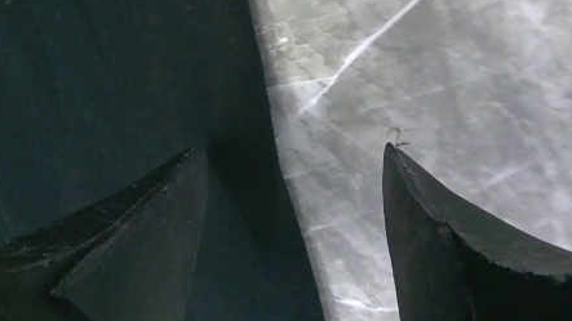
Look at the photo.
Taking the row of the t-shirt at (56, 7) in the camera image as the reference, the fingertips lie below it.
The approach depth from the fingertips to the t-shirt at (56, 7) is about 3.0 centimeters.
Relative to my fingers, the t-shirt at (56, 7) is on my left.
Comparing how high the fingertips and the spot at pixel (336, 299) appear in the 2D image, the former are higher.
